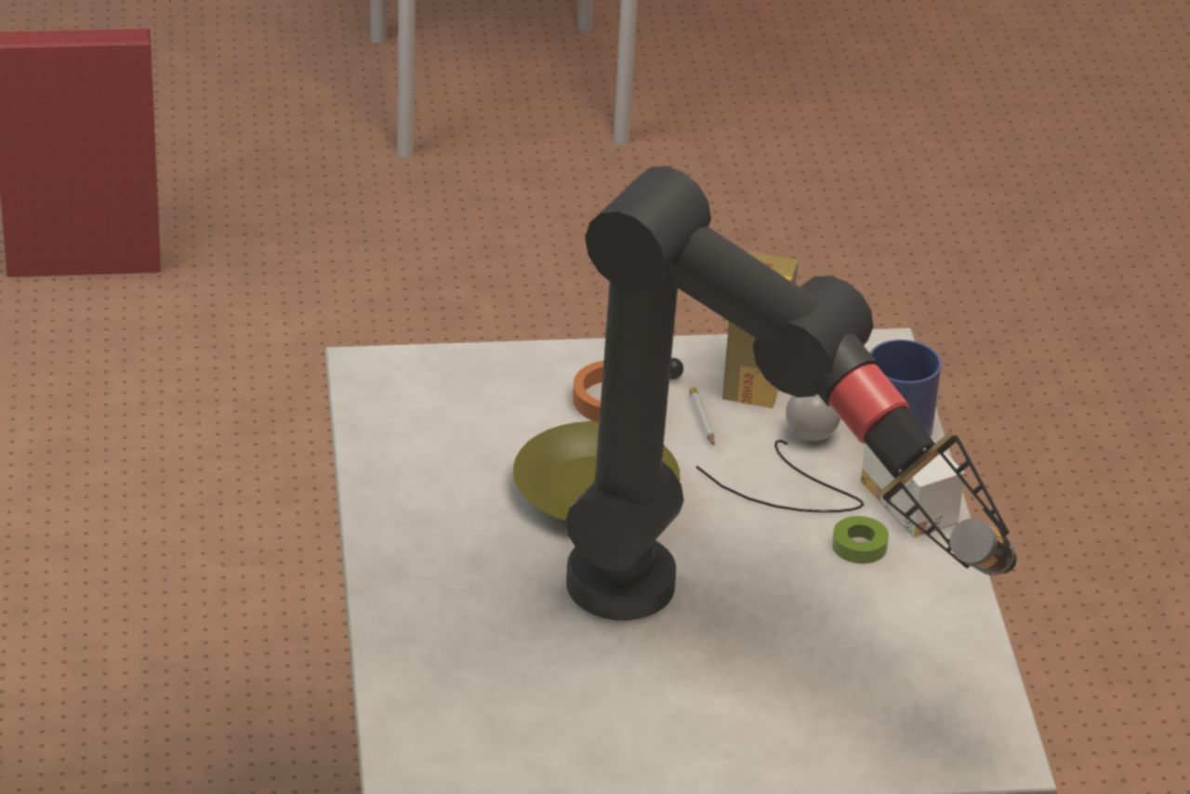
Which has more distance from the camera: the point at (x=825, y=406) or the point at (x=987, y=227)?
The point at (x=987, y=227) is the more distant one.
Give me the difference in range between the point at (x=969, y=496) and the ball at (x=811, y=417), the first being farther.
Estimated 1.12 m.
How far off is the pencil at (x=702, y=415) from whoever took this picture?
That's 4.07 m.
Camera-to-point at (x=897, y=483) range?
Around 3.56 m.
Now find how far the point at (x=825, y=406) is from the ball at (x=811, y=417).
Looks like 0.02 m.
